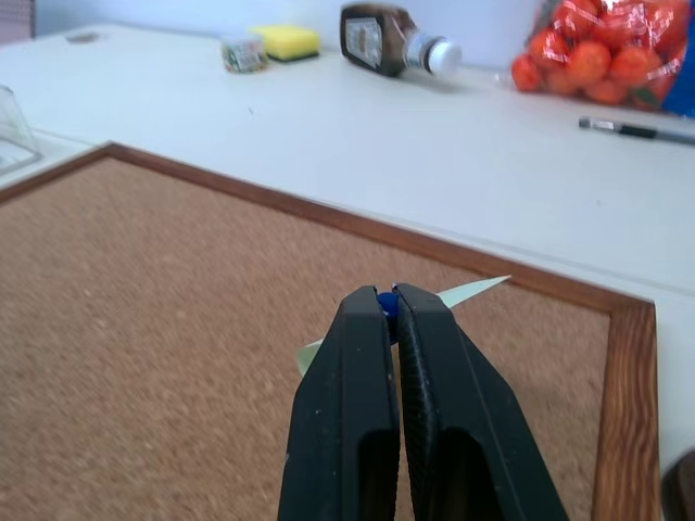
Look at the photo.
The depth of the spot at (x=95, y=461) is 14 cm.
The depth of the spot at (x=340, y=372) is 7 cm.
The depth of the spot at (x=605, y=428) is 15 cm.
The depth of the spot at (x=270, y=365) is 18 cm.
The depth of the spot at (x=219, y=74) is 55 cm.
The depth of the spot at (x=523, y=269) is 22 cm.
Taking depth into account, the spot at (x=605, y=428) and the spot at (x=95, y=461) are 18 cm apart.
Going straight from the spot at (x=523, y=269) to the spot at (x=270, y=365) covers 14 cm.
